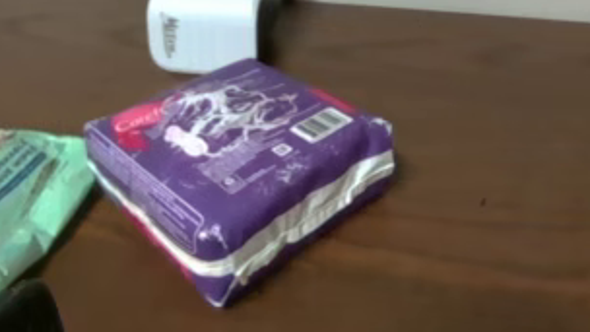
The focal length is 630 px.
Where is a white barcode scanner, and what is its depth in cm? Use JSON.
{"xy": [214, 2], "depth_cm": 46.9}
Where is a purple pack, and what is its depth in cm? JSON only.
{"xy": [243, 158], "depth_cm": 31.0}
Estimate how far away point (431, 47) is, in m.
0.544
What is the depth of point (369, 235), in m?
0.348
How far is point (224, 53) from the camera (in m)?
0.482
